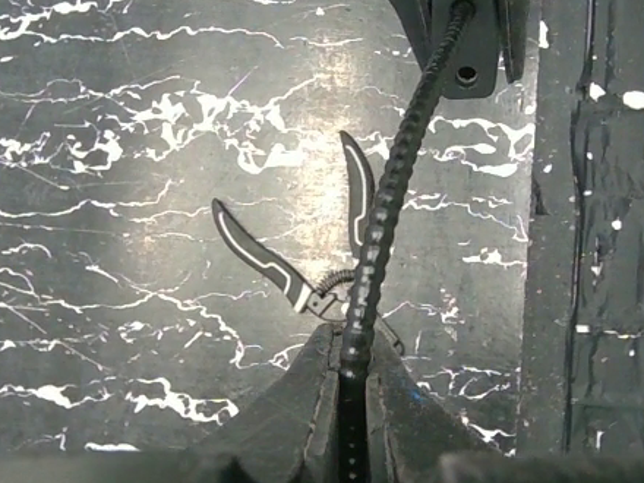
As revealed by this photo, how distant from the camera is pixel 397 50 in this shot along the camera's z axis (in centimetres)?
47.0

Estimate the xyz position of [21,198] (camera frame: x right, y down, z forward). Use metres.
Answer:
(-0.233, -0.033, 0.506)

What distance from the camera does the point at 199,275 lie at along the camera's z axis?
478 millimetres

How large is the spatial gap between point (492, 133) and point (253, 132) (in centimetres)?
17.6

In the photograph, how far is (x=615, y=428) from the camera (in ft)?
1.389

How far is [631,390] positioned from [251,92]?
0.349 meters

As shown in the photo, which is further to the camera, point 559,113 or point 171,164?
point 171,164

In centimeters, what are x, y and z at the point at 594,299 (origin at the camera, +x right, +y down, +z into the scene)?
(19.3, 4.1, 43.4)

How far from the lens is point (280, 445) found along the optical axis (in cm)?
7.9

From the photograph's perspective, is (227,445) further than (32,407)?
No

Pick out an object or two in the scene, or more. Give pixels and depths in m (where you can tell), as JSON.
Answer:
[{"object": "table", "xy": [44, 141], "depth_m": 0.508}, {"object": "ribbed cable", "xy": [385, 207]}]

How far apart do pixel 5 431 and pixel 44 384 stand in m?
0.048

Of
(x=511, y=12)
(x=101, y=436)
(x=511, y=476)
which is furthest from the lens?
(x=101, y=436)

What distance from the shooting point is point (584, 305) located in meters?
0.436

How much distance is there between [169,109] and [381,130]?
0.163m

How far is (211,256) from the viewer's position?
478 mm

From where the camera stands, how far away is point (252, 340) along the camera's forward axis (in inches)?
18.40

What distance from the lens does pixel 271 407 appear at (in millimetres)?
94
